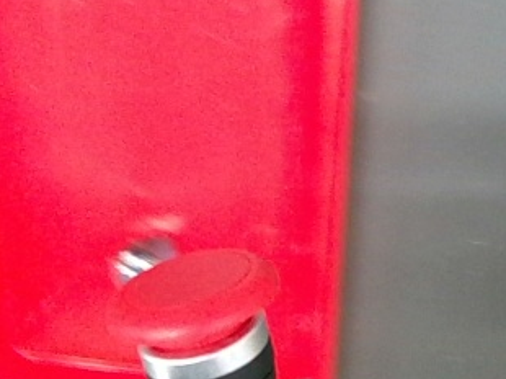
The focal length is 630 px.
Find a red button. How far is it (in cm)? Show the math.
Position in the image: (181, 309)
Endpoints: (118, 337), (273, 267)
Size in the image = sqrt((273 - 118)**2 + (337 - 267)**2) = 170 px
Actual size ~ 3.7 cm
Depth = focal length * actual size / size in the image = 630 * 3.7 / 170 = 13.7 cm
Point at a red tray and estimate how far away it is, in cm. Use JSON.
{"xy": [131, 75], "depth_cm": 38.7}
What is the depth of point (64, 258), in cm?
44.1
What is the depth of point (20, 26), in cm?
38.5
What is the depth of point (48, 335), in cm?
46.7
